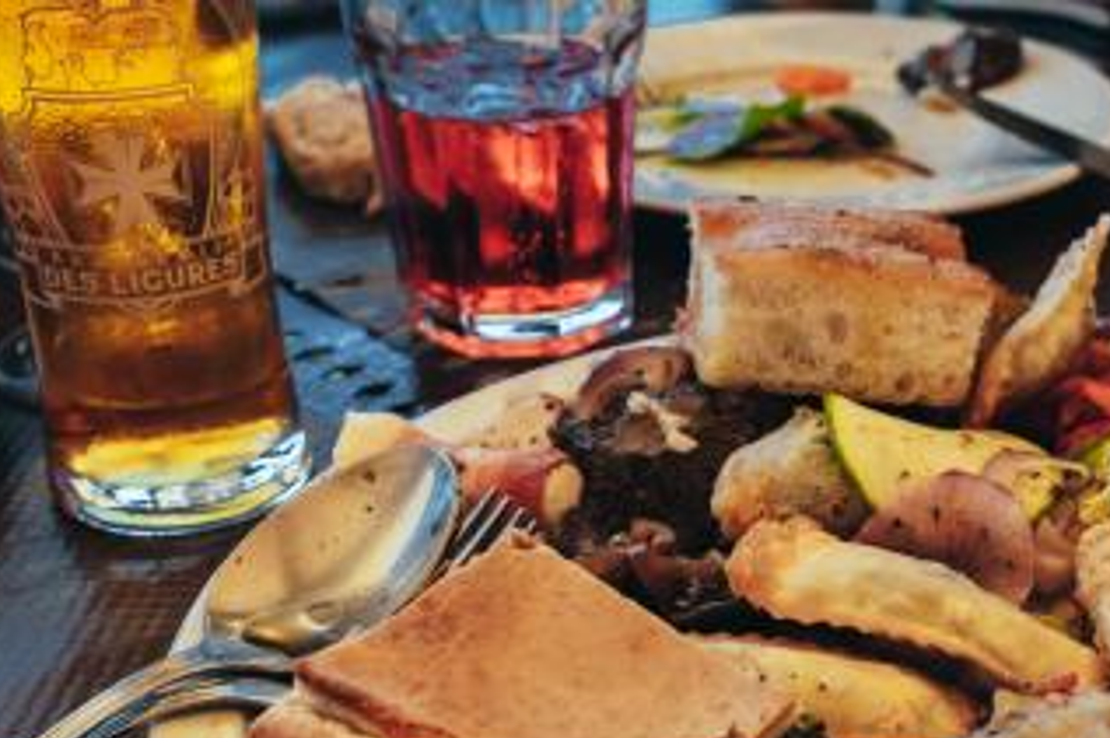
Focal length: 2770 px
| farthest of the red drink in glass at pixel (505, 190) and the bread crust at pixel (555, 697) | The red drink in glass. |
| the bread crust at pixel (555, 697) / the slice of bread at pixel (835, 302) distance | 14.3 cm. |
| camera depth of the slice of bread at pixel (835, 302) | 61.3 cm. |
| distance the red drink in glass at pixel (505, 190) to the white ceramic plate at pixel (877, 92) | 22.1 cm. |
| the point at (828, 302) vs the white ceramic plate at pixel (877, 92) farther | The white ceramic plate at pixel (877, 92). |
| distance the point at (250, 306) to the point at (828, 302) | 13.0 cm. |
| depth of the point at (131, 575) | 61.4 cm. |
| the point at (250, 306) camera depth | 62.2 cm. |
